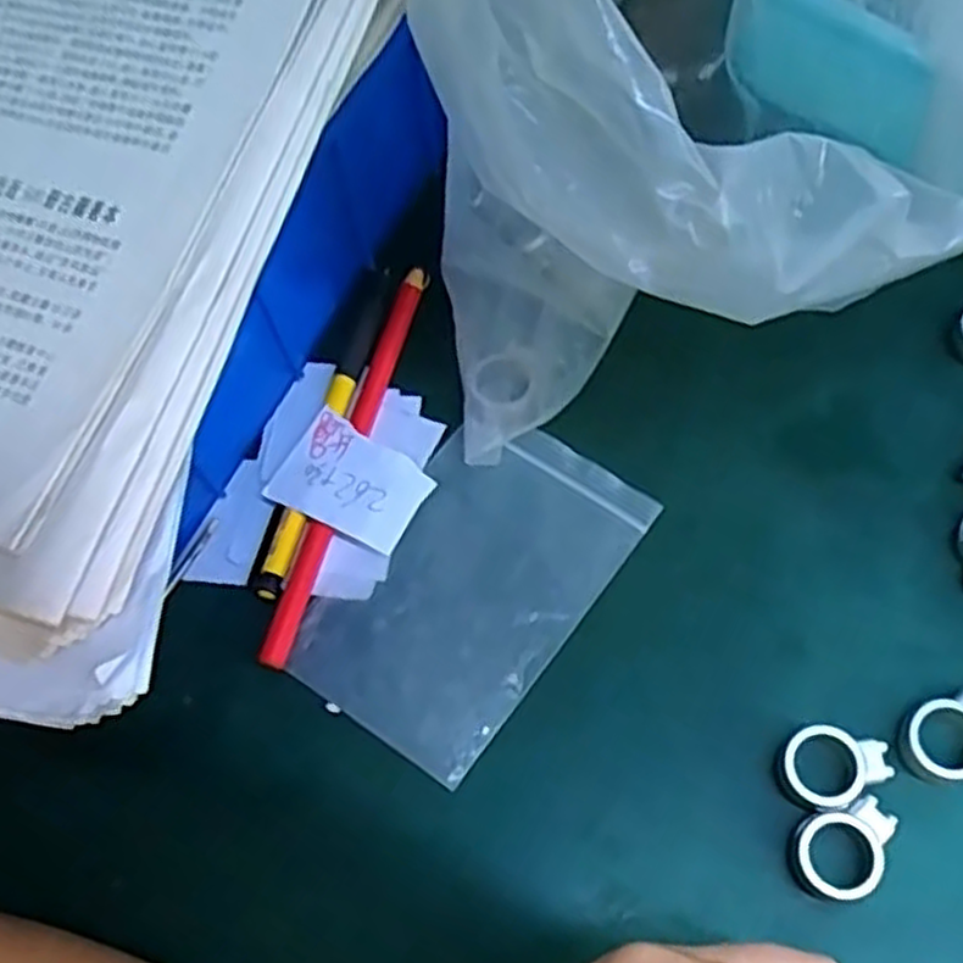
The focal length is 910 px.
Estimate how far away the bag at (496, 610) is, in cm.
31.7
